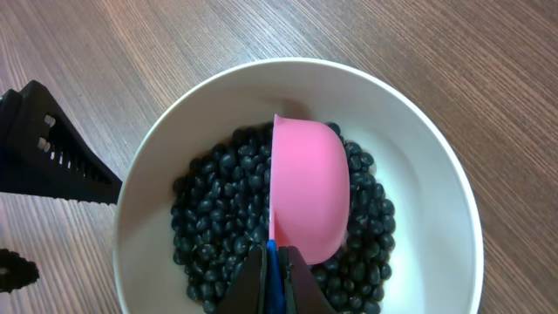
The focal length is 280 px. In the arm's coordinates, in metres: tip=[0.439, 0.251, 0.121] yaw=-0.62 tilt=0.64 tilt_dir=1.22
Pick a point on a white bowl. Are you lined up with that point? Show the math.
White bowl: pixel (428, 192)
Spot straight below the gripper: (275, 260)
Error right in the image ≈ 0.066 m
Error up in the image ≈ 0.025 m
Image right, in the arm's axes = (cos(yaw), sin(yaw)) = (cos(-0.62), sin(-0.62)) = (0.814, -0.581)
Image up, in the arm's axes = (-sin(yaw), cos(yaw)) = (0.581, 0.814)
Move = error right × image right + error up × image up = 0.066 × (0.814, -0.581) + 0.025 × (0.581, 0.814) = (0.068, -0.018) m
Target = tip + move = (0.439, 0.251) + (0.068, -0.018) = (0.507, 0.233) m
Length of the move = √(0.068² + (-0.018)²) = 0.070 m
Lined up (within 0.02 m)? 0.070 ≥ 0.02, so no
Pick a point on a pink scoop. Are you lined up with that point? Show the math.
Pink scoop: pixel (307, 192)
Spot straight below the gripper: (275, 260)
Error right in the image ≈ 0.009 m
Error up in the image ≈ 0.024 m
Image right, in the arm's axes = (cos(yaw), sin(yaw)) = (cos(-0.62), sin(-0.62)) = (0.814, -0.581)
Image up, in the arm's axes = (-sin(yaw), cos(yaw)) = (0.581, 0.814)
Move = error right × image right + error up × image up = 0.009 × (0.814, -0.581) + 0.024 × (0.581, 0.814) = (0.021, 0.014) m
Target = tip + move = (0.439, 0.251) + (0.021, 0.014) = (0.460, 0.265) m
Length of the move = √(0.021² + 0.014²) = 0.025 m
Lined up (within 0.02 m)? 0.025 ≥ 0.02, so no
